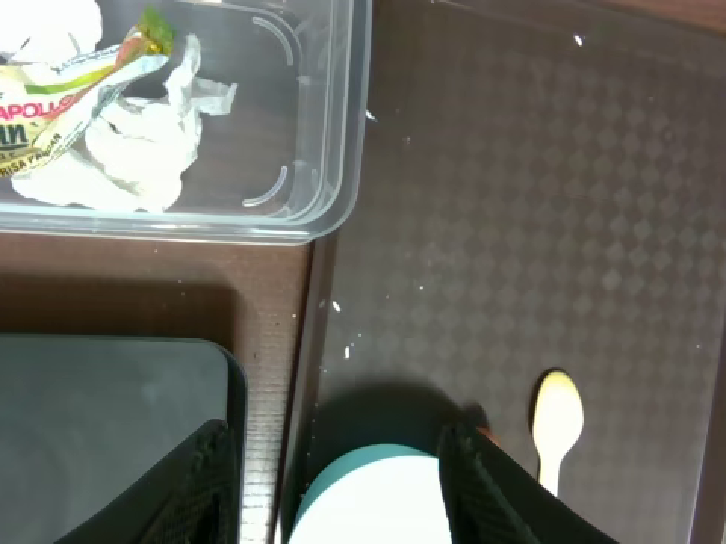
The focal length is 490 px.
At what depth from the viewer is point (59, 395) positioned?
247 mm

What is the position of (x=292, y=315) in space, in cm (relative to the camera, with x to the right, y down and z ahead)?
(-4.0, 2.4, 27.8)

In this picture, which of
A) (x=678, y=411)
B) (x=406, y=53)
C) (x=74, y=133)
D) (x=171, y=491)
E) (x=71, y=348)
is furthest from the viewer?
(x=678, y=411)

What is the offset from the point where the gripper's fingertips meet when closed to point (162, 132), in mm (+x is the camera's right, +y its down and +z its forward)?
(-84, -97, 121)

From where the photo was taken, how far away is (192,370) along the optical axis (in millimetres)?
263

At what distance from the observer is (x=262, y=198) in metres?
0.267

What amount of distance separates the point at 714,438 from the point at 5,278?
45.0cm

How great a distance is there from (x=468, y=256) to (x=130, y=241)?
192 millimetres

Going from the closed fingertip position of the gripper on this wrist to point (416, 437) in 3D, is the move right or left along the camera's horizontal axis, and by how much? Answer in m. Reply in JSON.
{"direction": "right", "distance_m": 0.038}

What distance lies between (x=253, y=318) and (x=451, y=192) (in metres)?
0.137

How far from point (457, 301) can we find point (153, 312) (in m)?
0.174

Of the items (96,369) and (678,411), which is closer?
(96,369)

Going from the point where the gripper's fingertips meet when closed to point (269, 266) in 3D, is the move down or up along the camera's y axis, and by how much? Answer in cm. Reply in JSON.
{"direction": "up", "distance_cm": 3.7}

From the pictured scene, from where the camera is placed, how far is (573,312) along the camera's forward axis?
317mm

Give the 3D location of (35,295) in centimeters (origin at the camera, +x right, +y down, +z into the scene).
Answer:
(-17.1, 1.2, 24.6)

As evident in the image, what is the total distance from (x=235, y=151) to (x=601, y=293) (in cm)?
24.2

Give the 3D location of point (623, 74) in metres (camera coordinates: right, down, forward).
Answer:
(0.165, -0.125, 0.319)

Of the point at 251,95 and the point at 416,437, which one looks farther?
the point at 416,437

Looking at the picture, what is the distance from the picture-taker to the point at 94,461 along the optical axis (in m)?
0.252

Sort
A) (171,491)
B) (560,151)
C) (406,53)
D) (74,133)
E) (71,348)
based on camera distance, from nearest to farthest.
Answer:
(171,491) < (74,133) < (71,348) < (406,53) < (560,151)

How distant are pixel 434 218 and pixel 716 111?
0.211 metres

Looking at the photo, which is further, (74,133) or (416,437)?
(416,437)

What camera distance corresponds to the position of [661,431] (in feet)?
1.104

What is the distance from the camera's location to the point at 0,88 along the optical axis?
191 mm

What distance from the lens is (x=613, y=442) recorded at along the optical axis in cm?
32.8

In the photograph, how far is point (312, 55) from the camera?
0.879 feet

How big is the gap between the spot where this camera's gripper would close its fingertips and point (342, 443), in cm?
20.1
